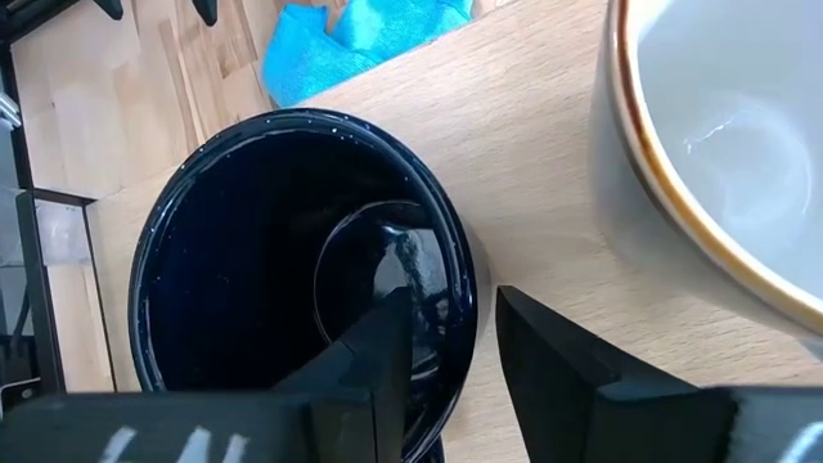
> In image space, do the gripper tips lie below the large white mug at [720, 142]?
yes
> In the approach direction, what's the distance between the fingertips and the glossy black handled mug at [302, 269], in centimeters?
6.1 cm
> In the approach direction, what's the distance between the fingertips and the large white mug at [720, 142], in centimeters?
7.1 cm
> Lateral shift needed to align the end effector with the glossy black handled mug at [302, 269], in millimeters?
59 mm to the left
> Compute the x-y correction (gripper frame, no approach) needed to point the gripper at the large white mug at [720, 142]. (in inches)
4.3 in to the right, 1.2 in up
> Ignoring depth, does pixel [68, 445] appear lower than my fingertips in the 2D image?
yes
